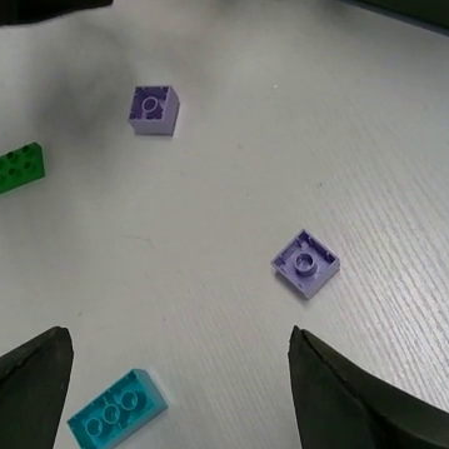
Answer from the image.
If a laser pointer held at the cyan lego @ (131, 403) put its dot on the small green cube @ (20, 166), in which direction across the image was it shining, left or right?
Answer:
left
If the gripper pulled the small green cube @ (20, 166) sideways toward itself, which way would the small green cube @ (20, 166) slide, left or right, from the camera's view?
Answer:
right
